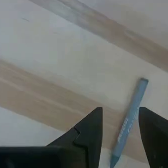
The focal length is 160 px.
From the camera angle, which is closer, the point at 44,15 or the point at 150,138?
the point at 150,138

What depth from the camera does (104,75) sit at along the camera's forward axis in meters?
0.146

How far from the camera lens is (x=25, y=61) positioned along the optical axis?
0.143 meters

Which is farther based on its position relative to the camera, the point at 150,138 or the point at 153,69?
the point at 153,69

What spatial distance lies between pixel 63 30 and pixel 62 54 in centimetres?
2.0

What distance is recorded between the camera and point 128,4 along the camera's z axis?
0.468 ft

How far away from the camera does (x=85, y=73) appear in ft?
0.476

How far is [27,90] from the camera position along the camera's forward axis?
144 mm

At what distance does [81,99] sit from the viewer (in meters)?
0.146

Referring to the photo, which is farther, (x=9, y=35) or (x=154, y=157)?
(x=9, y=35)

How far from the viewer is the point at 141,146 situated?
151mm

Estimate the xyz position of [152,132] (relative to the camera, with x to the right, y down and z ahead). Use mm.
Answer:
(35, 25, 78)

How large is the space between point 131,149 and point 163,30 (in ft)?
0.387

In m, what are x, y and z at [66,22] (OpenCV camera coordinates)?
(-0.014, -0.053, 0.142)

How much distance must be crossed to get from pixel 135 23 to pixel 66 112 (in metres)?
0.102

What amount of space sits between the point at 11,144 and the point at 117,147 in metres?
0.094

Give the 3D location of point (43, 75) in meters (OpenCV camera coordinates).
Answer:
(-0.034, -0.008, 0.144)

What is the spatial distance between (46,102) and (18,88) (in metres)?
0.025

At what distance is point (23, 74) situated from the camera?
0.470ft

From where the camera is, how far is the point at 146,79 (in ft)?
0.482

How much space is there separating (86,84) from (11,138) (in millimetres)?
78
